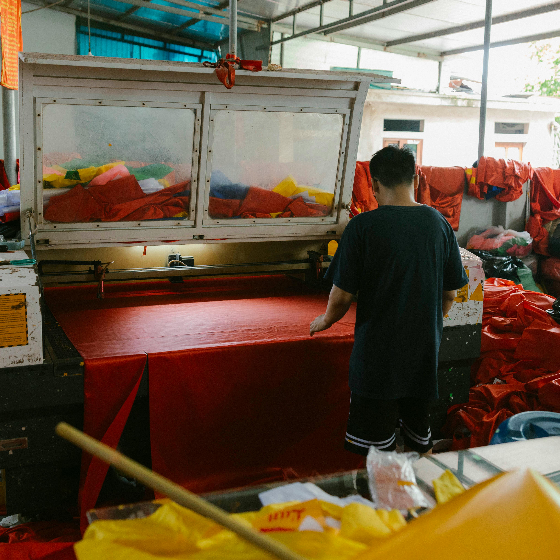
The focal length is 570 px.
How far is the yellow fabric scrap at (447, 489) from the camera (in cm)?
120.8
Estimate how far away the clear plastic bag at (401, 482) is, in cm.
121.9
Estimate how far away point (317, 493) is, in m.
1.163
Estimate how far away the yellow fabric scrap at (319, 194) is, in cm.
358.4
